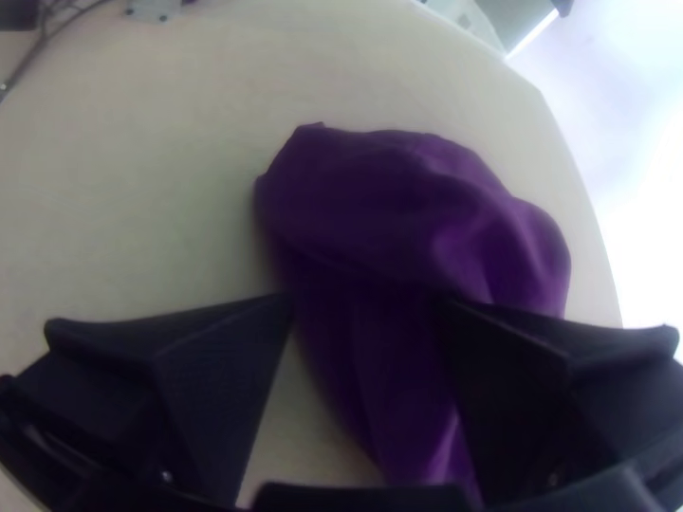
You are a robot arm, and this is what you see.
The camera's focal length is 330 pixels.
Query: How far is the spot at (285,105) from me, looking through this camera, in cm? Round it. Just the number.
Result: 23
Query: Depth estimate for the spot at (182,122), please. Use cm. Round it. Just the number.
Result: 19
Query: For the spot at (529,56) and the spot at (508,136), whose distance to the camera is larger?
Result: spot at (529,56)
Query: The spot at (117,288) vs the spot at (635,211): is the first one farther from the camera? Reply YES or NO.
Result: NO
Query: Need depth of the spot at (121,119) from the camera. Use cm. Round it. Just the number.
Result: 17
